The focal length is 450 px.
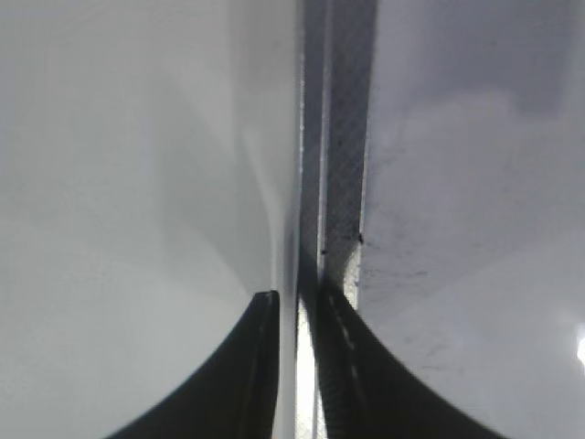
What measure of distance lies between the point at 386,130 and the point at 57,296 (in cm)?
9.5

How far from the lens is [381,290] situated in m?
0.120

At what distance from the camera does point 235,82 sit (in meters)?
0.103

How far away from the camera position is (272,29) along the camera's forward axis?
3.90 inches

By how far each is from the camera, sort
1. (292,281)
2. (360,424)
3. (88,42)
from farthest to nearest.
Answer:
(292,281) > (88,42) > (360,424)

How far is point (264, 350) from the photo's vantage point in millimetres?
86

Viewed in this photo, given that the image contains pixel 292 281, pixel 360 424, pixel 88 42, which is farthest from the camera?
pixel 292 281

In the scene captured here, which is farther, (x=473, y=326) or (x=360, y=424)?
(x=473, y=326)

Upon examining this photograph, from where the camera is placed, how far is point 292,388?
0.131 meters

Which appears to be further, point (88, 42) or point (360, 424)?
point (88, 42)

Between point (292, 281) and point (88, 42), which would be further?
point (292, 281)

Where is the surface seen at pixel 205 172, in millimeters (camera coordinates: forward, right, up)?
(110, -21, 8)

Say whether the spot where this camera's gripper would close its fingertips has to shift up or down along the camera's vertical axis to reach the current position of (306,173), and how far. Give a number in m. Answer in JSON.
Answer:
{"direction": "up", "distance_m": 0.039}

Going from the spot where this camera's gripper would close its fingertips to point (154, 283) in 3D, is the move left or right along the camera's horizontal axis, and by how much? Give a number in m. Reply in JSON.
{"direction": "left", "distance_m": 0.039}

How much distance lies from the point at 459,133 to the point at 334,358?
5.9 centimetres

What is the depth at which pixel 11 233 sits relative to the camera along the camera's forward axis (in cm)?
11.3

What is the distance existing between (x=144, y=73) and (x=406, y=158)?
2.50 inches

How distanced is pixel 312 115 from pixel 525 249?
66 mm

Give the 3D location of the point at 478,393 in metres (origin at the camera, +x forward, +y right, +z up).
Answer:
(0.134, 0.055, -0.056)

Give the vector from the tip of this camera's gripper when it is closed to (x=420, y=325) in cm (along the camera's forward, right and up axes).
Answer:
(0.4, 3.3, -0.2)

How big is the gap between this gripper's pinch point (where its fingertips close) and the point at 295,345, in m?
0.011

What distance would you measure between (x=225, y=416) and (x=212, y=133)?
0.063 m

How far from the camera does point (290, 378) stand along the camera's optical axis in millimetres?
130

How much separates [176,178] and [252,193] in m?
0.019

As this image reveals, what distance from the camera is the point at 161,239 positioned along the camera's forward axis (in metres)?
0.115

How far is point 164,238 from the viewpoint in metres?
0.115

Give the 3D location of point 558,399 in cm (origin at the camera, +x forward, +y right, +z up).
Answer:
(13.6, 8.0, -5.8)
